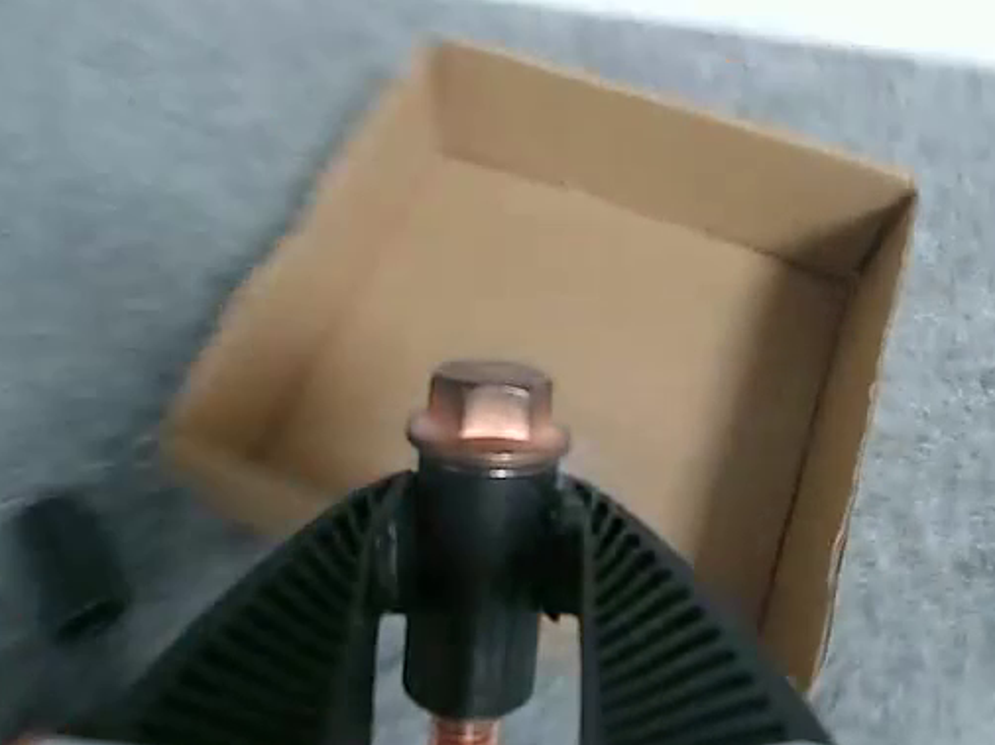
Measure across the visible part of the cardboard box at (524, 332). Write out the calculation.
True size ≈ 16.2 cm
Opposite edges: (270, 259), (863, 429)
Size in the image = √((863 - 270)² + (429 - 259)²) = 617 px
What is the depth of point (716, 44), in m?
0.364
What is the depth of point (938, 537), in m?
0.256
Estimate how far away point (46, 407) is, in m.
0.267
